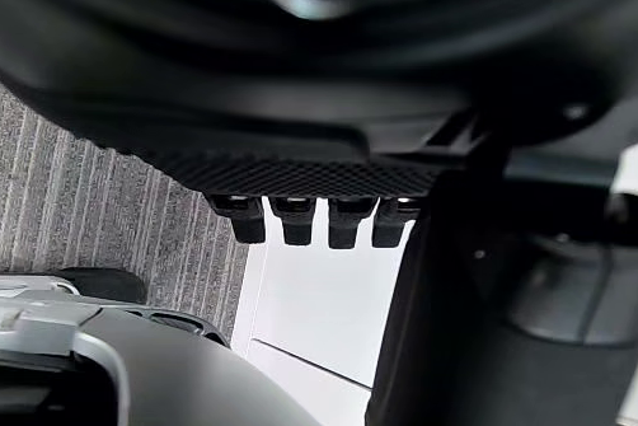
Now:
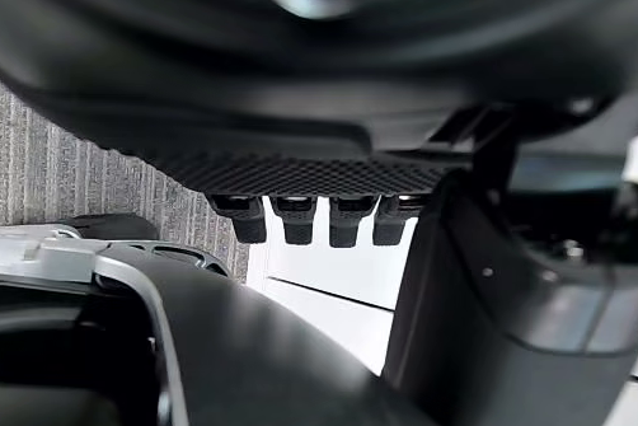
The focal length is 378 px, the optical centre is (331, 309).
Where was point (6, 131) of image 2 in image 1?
[6, 184]
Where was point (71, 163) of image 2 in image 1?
[67, 218]
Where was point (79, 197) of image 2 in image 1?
[70, 250]
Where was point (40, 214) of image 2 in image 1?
[27, 264]
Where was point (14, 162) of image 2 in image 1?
[9, 213]
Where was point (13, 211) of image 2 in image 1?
[0, 260]
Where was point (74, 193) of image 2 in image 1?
[65, 246]
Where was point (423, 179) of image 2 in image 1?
on the gripper
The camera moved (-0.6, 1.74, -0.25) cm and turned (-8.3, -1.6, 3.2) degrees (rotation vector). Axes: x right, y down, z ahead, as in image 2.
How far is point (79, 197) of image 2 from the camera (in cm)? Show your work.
In image 1: (70, 250)
Lens distortion: small
With the camera's turn undone = (70, 250) rotated by (8.3, 1.6, -3.2) degrees = (73, 209)
Shift in y = 209 − 197 = 12 px
Pixels from centre = 209 − 309 = -100 px
Depth = (focal length × move down − pixels from centre × move ahead) ÷ shift = (378 × 1.74 − (-100) × (-0.25)) ÷ 12 = (657.72 − 25) ÷ 12 = 632.72 ÷ 12 = 52.7 cm
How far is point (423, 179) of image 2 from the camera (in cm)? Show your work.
In image 1: it moves with the camera, so can't triangulate
Depth by eye ≈ 7.9 cm
